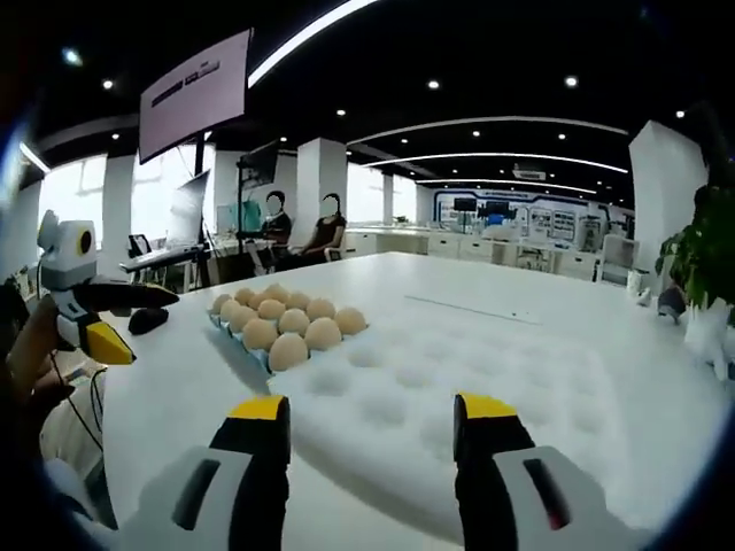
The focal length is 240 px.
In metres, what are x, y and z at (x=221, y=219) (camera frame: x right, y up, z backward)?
(-2.711, 1.173, -3.646)

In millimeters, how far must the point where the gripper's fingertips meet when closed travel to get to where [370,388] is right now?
64

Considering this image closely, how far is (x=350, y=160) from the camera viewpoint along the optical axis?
560.4 centimetres

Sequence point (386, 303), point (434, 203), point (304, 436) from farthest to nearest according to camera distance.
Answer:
point (434, 203), point (386, 303), point (304, 436)

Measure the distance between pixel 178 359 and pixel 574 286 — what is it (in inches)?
40.54

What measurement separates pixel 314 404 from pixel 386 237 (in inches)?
134.31

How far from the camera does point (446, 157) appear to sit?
5362 mm

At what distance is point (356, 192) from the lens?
19.304 feet

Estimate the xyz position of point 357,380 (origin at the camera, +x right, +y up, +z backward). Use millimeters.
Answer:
(-12, -81, -194)

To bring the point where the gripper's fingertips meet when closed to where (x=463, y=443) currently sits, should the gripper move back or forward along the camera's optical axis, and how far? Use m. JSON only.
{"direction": "back", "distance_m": 0.061}

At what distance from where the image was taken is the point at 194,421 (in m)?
0.150

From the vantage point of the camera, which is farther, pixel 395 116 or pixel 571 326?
pixel 395 116

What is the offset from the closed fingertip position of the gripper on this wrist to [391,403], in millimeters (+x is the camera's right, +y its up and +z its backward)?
(3, -33, -38)

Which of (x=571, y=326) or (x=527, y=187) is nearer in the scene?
(x=571, y=326)

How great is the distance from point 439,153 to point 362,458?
618.4cm

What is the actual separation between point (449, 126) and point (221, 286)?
467.1cm

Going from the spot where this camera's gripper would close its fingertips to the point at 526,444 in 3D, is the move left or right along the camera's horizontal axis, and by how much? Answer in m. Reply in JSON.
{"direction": "right", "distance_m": 0.038}

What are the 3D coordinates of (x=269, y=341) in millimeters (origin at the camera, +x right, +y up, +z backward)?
(-110, -61, -239)

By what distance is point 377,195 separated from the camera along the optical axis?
6.071 metres

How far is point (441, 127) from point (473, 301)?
4.574 m

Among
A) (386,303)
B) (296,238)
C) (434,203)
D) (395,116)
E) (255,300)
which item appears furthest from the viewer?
(434,203)

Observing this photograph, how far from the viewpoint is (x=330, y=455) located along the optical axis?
146mm

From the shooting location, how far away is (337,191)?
463.0cm

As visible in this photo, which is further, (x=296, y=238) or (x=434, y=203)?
(x=434, y=203)

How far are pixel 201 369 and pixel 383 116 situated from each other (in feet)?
14.522

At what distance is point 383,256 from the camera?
1.083 metres

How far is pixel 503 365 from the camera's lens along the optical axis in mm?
204
